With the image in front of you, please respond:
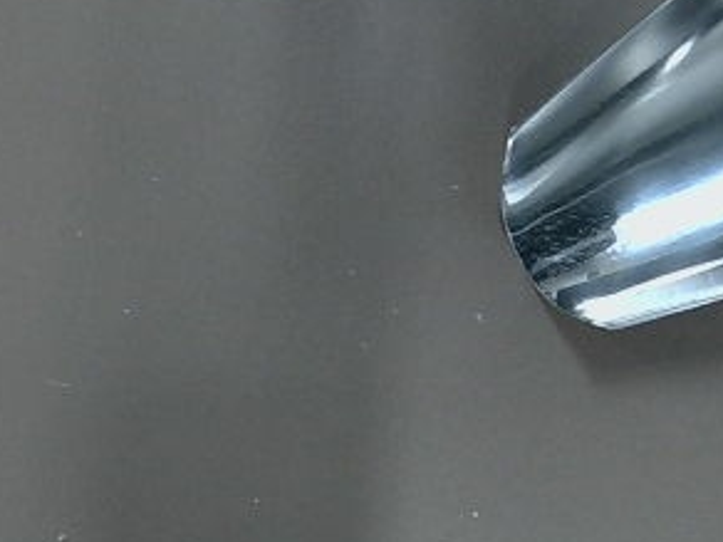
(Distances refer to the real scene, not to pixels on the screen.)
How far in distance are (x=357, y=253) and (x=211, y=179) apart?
0.177 feet

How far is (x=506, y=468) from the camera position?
0.36 metres

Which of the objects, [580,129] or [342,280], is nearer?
[580,129]

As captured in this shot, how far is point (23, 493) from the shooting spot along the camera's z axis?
375mm

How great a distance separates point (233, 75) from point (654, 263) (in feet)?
0.49

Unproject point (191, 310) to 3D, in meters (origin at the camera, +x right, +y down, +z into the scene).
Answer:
(-0.055, 0.013, 0.375)

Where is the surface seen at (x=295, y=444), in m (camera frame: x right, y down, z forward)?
(-0.021, 0.056, 0.366)

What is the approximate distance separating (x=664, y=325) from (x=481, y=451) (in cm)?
7.0

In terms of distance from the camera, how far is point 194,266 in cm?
37.6

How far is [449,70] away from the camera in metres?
0.37

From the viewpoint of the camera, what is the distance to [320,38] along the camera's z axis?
38.0cm

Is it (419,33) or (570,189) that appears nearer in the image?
(570,189)

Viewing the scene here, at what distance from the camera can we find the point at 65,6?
0.39 metres

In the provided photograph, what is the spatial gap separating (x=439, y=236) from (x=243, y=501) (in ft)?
0.35

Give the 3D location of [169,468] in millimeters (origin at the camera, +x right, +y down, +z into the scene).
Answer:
(-62, 64, 370)

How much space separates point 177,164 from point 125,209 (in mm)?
22

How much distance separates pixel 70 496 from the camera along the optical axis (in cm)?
37.3

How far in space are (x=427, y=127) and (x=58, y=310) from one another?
13.4 centimetres

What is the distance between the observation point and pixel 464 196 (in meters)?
0.37

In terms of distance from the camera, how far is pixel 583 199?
0.35 meters
